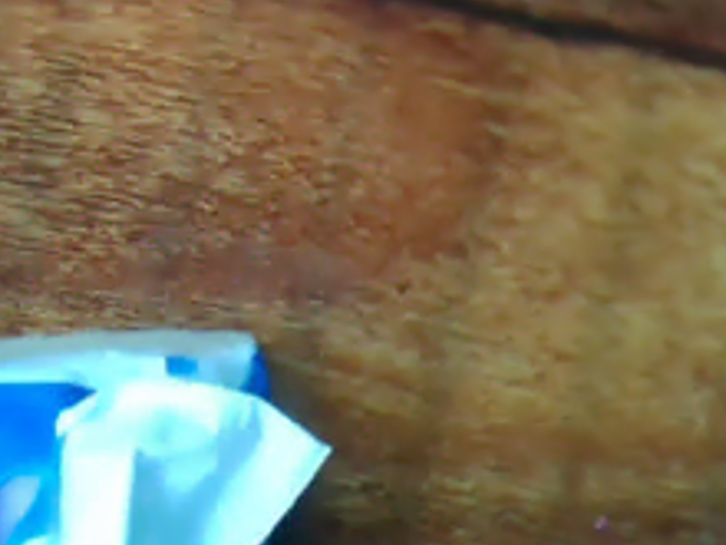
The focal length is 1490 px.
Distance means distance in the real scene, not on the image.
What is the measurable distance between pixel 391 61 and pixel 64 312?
11.4 centimetres

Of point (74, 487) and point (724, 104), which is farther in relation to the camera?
point (724, 104)

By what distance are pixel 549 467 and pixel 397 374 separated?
0.159 feet

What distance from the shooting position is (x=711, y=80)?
42.0 cm

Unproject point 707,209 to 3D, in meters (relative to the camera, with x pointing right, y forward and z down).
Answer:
(0.094, 0.421, -0.018)

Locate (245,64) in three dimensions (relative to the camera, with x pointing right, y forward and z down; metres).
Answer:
(-0.032, 0.410, -0.058)

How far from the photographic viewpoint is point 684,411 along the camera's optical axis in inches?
16.58

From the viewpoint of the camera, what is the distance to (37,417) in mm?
360

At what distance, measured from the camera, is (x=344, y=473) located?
1.358 ft

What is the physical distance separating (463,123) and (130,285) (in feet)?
0.336

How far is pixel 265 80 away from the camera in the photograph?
16.14 inches

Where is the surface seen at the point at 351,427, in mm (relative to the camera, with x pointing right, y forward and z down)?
(-3, 414, 43)

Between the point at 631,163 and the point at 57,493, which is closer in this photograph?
the point at 57,493

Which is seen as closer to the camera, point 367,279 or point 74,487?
point 74,487

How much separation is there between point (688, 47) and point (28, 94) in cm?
18.3

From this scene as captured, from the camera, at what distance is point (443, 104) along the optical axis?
1.357 feet

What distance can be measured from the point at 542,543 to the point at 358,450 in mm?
56

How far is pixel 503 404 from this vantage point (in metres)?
0.417

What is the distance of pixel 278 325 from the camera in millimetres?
411

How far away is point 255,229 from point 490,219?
6.5 centimetres

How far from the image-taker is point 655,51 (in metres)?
0.418
